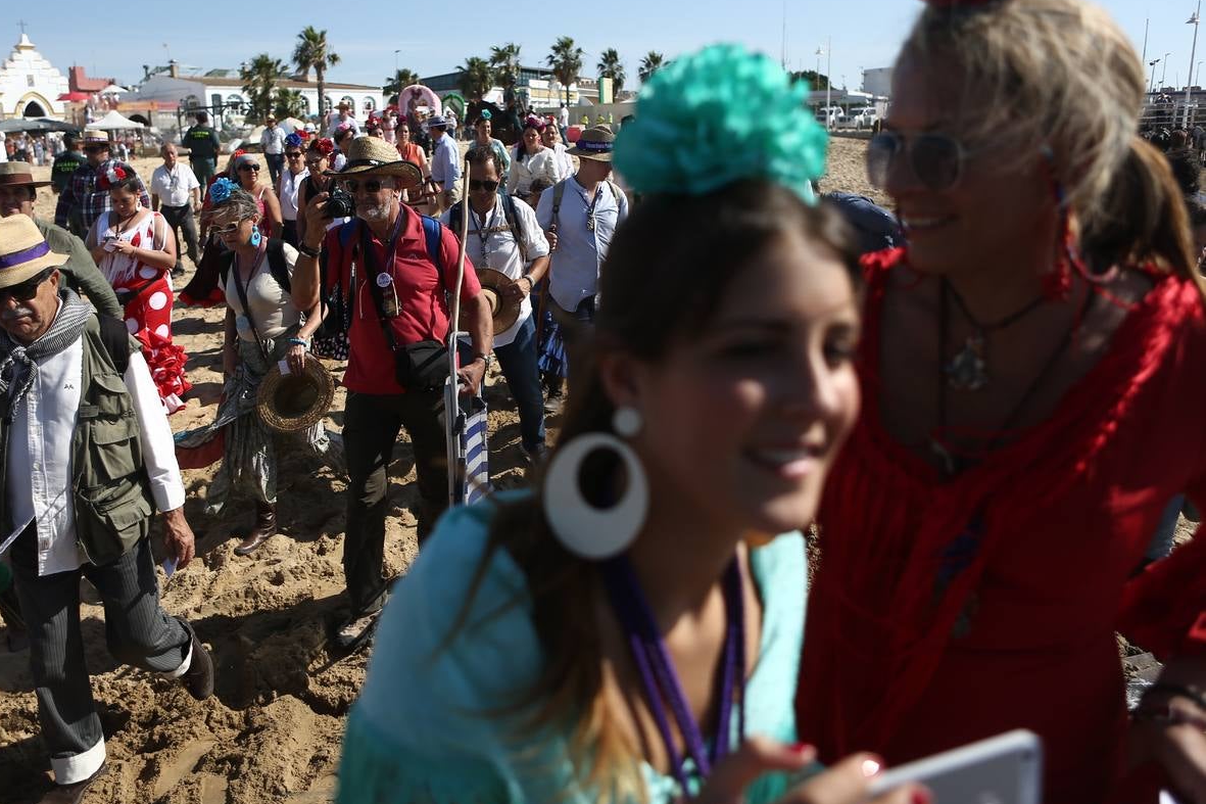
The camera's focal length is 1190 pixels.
**Question:** how far away is the photographer holding camera at (389, 348) from the camera in this shot
**Answer:** ~3.61 meters

**Question:** Depth reading at the dark trousers at (66, 649)?
**Answer:** ~3.00 meters

**Question:** Depth check: which is nearer the camera, the surface at (1046, 259) or the surface at (33, 502)?
**Answer:** the surface at (1046, 259)

**Question:** Please compute the straight-line distance between the dark trousers at (66, 649) and the photographer holding camera at (389, 348).
**Answer:** ~1.24 meters

**Question:** Please estimate how far the surface at (378, 256) lies from the surface at (701, 281).
**Answer:** ~2.31 meters

**Question:** does the surface at (378, 256) exceed 5 meters in distance from the camera
Return a boolean.
**Answer:** false

**Question:** From this vantage point, how far off is the surface at (701, 281)?
**Answer:** ~1.47 meters

